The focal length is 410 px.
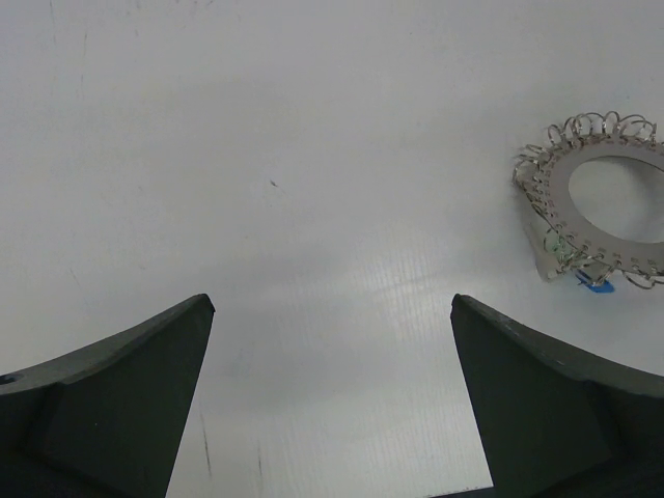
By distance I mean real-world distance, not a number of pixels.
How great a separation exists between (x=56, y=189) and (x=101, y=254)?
0.225ft

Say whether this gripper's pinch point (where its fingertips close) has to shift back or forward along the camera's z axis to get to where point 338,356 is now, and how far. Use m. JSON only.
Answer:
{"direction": "forward", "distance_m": 0.178}

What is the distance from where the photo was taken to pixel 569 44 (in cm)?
35.3

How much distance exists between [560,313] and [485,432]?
256 mm

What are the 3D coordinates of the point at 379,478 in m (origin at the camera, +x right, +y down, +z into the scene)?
(0.036, 0.177, 0.320)

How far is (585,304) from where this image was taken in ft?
1.09

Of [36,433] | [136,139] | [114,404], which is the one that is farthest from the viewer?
[136,139]

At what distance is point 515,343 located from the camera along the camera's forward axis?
0.321 feet

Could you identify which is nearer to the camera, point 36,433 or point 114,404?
point 36,433

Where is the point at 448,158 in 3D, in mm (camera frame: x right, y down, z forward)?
(97, -82, 343)

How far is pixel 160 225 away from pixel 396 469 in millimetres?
275

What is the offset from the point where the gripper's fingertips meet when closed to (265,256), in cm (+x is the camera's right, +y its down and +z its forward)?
(-5.5, -1.6, 18.4)

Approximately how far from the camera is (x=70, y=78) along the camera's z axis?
0.35 metres

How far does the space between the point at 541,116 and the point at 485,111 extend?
4.9cm

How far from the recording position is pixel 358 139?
343 mm

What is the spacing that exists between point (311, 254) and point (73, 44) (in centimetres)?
27.7

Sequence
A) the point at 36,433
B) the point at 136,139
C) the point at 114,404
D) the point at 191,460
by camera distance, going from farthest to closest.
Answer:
the point at 136,139
the point at 191,460
the point at 114,404
the point at 36,433

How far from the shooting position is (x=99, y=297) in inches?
13.02

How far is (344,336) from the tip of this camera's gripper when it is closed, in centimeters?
18.6

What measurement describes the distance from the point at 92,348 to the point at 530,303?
0.32m

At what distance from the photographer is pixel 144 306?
33.0cm

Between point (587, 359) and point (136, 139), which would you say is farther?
point (136, 139)

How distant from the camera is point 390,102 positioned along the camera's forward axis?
1.138 feet

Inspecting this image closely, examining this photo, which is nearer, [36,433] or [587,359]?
[36,433]

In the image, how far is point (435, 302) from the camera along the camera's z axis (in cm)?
33.2

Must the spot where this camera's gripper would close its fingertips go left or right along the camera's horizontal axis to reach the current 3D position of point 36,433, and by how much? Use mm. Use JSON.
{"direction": "left", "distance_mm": 45}

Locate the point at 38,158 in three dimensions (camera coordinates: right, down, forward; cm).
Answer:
(-25.0, -8.2, 34.0)
